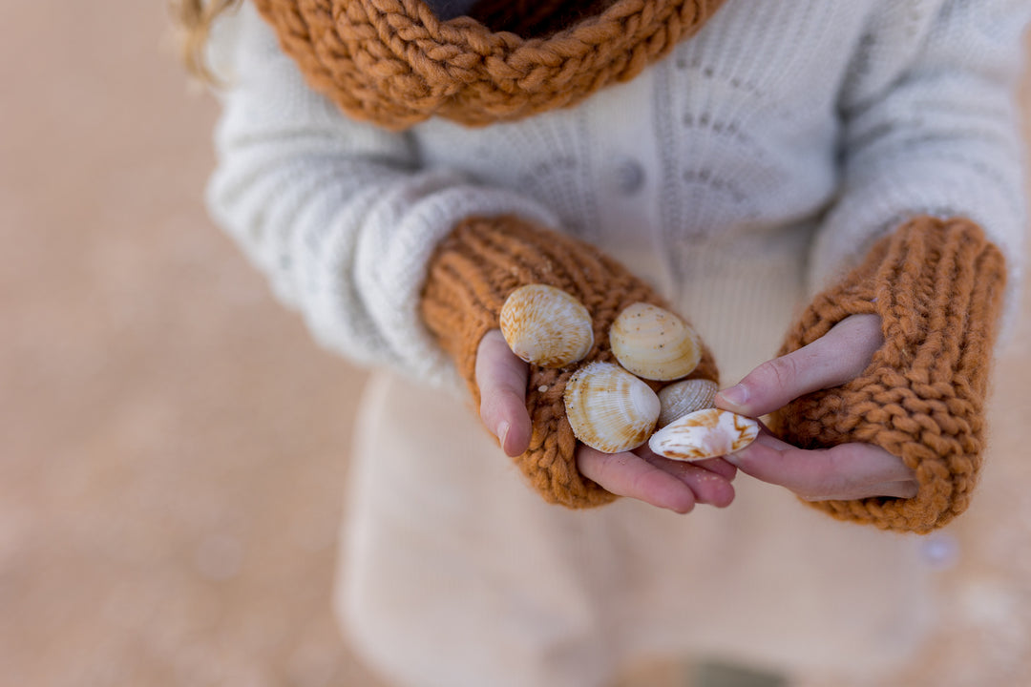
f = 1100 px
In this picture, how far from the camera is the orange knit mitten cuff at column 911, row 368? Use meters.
0.400
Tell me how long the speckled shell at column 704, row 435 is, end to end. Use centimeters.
4.0
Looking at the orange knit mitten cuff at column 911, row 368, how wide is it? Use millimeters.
76
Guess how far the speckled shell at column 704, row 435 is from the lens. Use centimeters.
39.0
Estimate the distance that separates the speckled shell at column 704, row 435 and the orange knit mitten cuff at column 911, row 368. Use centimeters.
8.1
